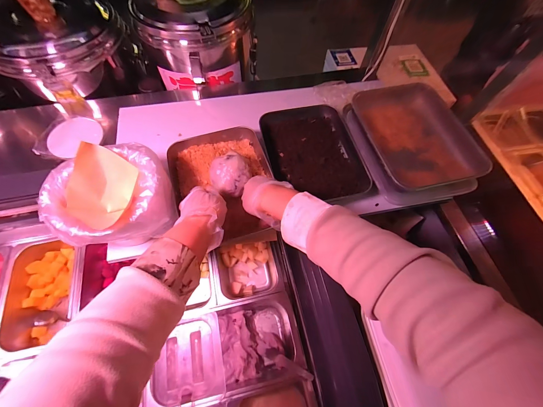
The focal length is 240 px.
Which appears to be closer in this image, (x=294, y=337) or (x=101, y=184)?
(x=101, y=184)

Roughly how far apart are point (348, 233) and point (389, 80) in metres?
1.246

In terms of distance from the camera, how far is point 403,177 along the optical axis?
1.529 ft

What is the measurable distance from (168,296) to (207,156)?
347mm

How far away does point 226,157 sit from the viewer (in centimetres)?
46.8

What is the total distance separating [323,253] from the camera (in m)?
0.281

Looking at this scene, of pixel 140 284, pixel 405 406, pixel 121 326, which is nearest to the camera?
pixel 121 326

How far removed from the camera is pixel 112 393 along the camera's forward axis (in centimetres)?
19.3

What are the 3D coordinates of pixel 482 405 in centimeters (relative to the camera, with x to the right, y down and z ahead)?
(15.0, 14.3, 17.2)

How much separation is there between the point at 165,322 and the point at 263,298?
14.30 inches

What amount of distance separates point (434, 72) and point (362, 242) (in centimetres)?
140.5

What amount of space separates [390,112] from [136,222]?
1.814ft

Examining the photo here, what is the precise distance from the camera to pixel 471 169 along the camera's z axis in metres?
0.448

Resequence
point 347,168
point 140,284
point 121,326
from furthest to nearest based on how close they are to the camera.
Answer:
point 347,168, point 140,284, point 121,326

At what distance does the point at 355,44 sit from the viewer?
2302mm

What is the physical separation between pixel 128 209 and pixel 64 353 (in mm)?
226

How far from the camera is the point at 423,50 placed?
1239 mm

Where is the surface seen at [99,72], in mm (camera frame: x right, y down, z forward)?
(-472, -358, 661)

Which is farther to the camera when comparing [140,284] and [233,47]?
[233,47]

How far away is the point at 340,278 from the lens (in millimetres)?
275

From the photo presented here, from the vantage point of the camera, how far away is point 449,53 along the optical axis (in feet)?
3.896

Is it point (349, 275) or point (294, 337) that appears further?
point (294, 337)

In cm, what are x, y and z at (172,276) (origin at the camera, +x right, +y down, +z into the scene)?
(-10.9, 8.0, 26.5)
